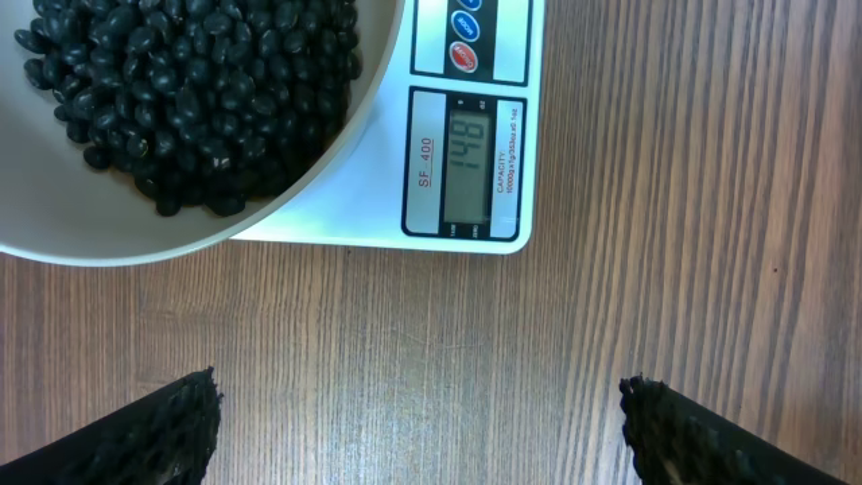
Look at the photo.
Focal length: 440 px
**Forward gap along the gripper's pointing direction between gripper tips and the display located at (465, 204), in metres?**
That'd be 0.119 metres.

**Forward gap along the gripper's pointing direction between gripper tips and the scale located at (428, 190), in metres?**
That'd be 0.119 metres.

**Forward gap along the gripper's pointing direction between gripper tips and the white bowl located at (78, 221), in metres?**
That'd be 0.062 metres.

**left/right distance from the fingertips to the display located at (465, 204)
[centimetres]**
Best guess: 1.6 centimetres to the right.

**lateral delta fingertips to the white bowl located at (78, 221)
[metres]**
About 0.117 metres to the left, I think.

